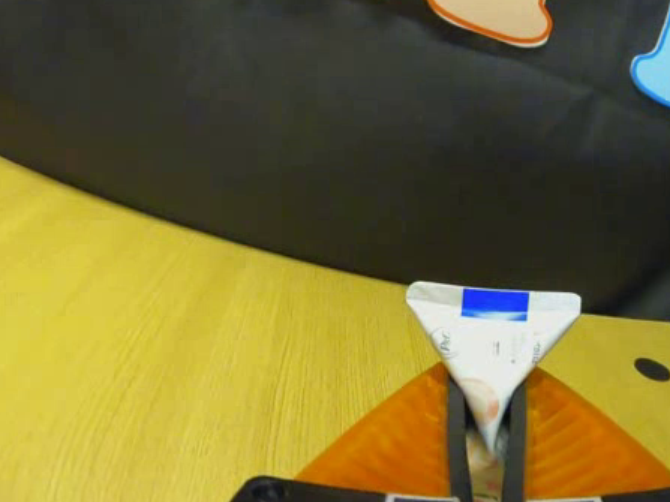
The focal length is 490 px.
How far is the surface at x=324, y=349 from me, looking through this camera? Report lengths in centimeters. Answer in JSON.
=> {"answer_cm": 42.4}
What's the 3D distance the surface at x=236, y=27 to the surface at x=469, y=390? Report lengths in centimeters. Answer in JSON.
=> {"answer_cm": 44.0}
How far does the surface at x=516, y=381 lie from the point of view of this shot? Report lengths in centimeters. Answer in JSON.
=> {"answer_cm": 12.0}
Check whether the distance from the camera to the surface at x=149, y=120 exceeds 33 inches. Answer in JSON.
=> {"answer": false}
